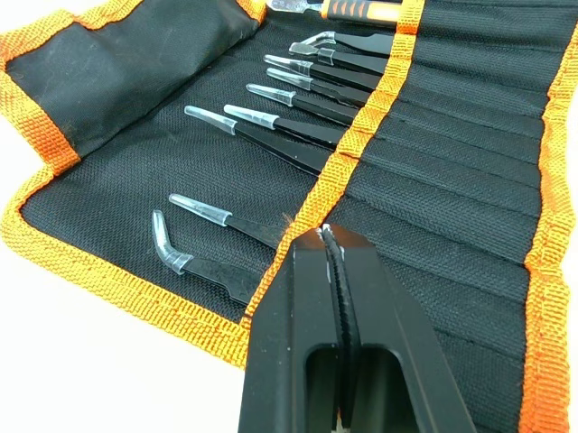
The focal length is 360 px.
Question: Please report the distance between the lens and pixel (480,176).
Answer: Close to 11.9 cm.

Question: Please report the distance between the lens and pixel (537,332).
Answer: Close to 8.8 cm.

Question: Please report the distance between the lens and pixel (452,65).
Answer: Close to 15.3 cm.

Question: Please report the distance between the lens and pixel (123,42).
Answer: Close to 14.4 cm.

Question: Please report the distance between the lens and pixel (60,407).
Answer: Close to 8.7 cm.

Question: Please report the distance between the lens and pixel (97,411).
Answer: Close to 8.7 cm.

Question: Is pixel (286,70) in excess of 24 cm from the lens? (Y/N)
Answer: N

